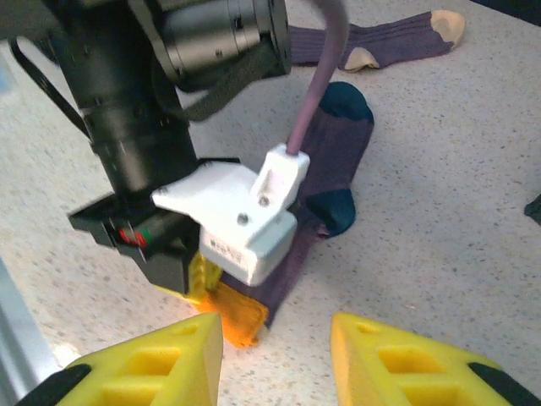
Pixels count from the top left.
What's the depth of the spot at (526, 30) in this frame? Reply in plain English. Roughly 46.4 cm.
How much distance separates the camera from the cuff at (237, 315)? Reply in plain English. The cuff at (237, 315) sits about 25.1 cm away.
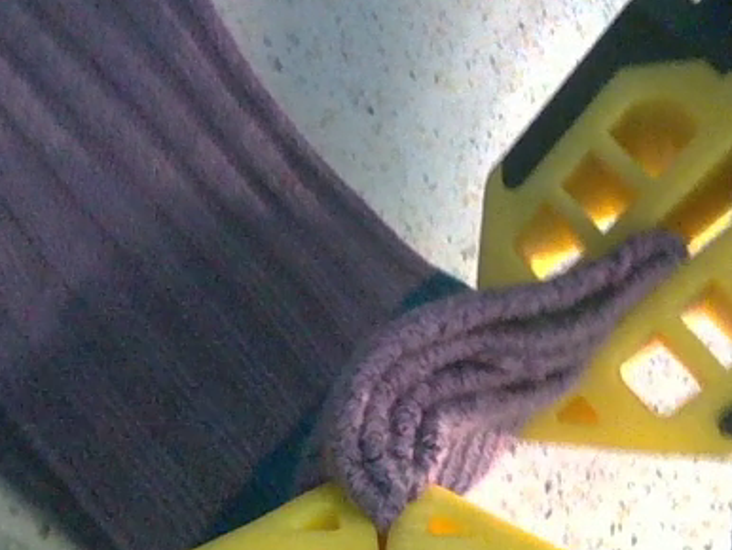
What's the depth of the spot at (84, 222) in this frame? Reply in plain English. Roughly 13.3 cm.
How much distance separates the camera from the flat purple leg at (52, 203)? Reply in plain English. The flat purple leg at (52, 203) sits about 13.1 cm away.
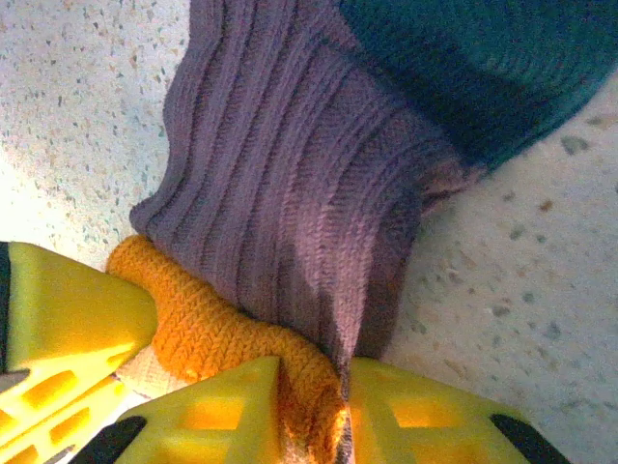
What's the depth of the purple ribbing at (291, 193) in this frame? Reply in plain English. Roughly 7.9 cm.
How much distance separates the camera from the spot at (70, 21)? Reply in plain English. The spot at (70, 21) sits about 13.5 cm away.
